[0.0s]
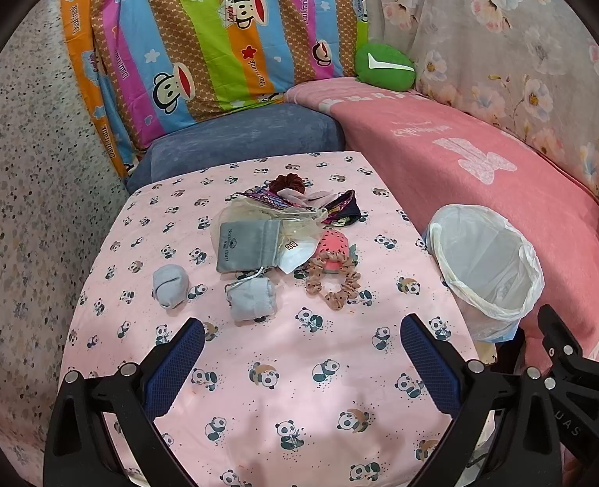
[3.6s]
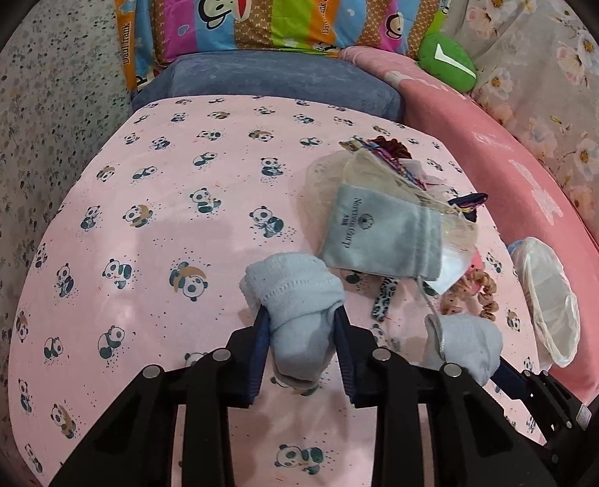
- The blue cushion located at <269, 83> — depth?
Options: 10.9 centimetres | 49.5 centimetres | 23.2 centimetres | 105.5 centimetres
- 49.5 centimetres
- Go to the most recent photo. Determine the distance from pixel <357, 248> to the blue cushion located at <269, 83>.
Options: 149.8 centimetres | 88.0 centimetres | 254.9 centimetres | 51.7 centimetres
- 51.7 centimetres
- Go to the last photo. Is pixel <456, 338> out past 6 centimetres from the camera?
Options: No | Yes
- Yes
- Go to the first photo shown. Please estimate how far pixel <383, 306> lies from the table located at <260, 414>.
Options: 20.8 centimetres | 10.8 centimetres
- 20.8 centimetres
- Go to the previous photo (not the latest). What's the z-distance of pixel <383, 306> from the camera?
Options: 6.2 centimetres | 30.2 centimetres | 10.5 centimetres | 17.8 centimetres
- 30.2 centimetres
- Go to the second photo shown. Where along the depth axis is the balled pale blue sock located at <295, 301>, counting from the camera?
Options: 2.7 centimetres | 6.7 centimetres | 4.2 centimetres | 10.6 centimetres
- 10.6 centimetres
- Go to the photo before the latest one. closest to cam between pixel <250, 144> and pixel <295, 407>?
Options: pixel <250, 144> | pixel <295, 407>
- pixel <295, 407>
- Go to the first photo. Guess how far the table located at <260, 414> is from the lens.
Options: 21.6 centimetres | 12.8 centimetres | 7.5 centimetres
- 21.6 centimetres
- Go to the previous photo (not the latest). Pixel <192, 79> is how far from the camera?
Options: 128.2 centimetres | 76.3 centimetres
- 76.3 centimetres
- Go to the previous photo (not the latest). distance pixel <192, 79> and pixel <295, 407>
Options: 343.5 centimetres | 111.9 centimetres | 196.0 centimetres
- 111.9 centimetres
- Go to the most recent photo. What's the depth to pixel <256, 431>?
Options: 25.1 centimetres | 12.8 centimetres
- 12.8 centimetres
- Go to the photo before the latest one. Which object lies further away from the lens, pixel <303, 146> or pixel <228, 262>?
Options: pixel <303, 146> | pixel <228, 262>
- pixel <303, 146>
